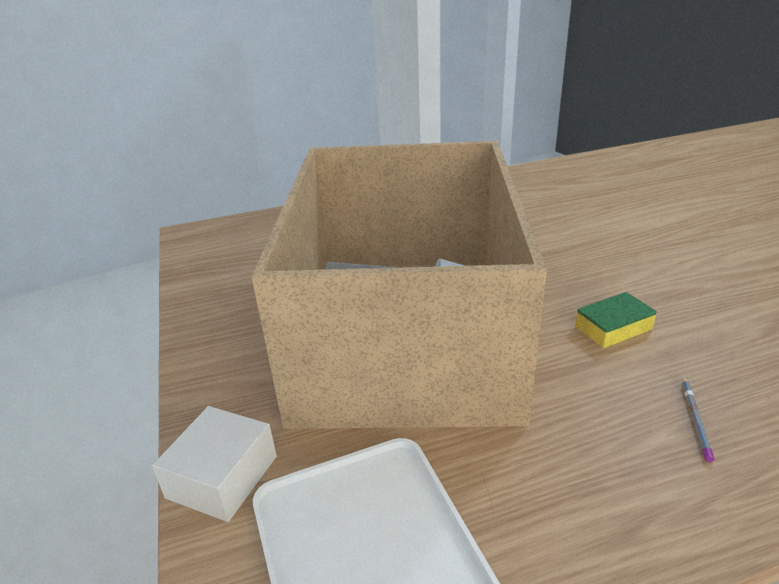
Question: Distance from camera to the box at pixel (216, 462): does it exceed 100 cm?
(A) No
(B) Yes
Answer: (A) No

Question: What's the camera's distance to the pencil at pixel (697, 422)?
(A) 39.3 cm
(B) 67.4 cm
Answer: (B) 67.4 cm

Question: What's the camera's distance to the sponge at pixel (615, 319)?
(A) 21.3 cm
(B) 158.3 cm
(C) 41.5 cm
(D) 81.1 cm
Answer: (D) 81.1 cm

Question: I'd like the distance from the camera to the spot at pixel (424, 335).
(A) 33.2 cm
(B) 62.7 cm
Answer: (B) 62.7 cm

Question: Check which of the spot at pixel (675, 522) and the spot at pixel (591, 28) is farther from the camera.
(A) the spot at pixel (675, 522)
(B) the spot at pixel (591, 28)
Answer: (B) the spot at pixel (591, 28)

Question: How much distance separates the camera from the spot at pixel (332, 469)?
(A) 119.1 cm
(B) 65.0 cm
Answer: (B) 65.0 cm

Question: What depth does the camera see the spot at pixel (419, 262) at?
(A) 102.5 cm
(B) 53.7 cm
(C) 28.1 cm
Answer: (A) 102.5 cm

